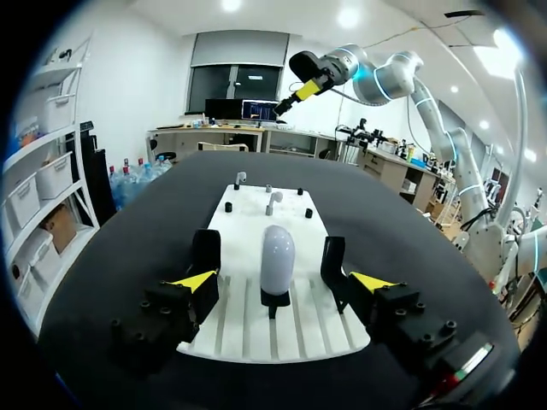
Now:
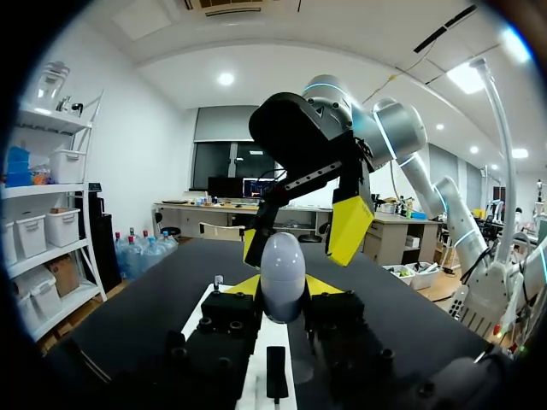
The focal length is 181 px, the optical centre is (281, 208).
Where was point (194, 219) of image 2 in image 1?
[190, 142]
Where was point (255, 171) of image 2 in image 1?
[255, 94]
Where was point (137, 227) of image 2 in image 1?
[131, 157]
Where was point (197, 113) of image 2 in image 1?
[195, 38]
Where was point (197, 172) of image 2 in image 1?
[193, 96]
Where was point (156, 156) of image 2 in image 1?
[151, 84]
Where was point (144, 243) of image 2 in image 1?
[140, 170]
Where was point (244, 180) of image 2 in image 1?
[244, 102]
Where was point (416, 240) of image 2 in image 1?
[413, 185]
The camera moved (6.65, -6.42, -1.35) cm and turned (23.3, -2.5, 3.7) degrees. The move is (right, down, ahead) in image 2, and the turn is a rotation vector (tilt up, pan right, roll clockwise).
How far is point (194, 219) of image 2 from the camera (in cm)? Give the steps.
Same point in image 1: (190, 142)
Lens distortion: too large to triangulate
Depth by eye ≈ 270.0 cm
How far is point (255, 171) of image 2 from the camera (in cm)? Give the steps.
Same point in image 1: (255, 94)
Lens distortion: too large to triangulate
Depth by eye ≈ 296.0 cm
